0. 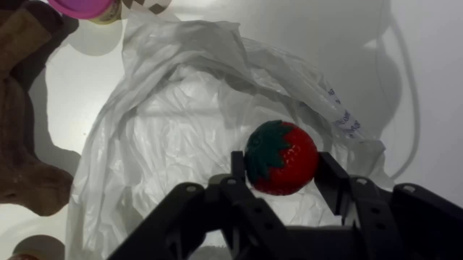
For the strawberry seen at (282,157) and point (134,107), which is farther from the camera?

point (134,107)

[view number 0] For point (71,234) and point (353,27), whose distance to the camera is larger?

point (353,27)

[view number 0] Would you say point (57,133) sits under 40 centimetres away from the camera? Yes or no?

yes

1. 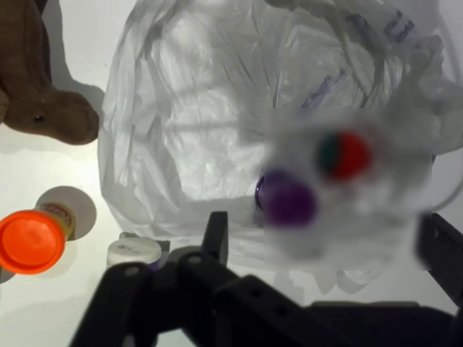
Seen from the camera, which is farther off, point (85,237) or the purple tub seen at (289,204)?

point (85,237)

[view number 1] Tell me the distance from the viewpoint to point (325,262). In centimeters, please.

29.3 centimetres

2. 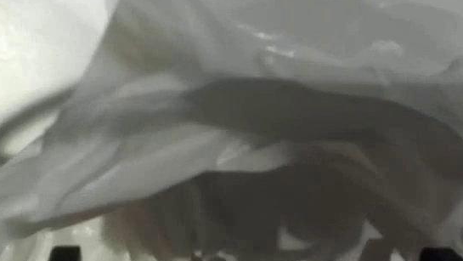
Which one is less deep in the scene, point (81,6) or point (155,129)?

point (155,129)

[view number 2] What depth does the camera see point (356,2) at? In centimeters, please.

17.2 centimetres

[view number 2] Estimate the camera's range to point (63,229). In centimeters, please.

17.9 centimetres

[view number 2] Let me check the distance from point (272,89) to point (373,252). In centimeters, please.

7.5 centimetres

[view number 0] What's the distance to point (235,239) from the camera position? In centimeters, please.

10.6 centimetres

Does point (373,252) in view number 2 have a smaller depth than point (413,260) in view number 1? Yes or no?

yes

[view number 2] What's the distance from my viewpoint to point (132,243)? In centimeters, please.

18.3 centimetres

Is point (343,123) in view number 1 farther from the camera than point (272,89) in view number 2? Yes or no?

yes

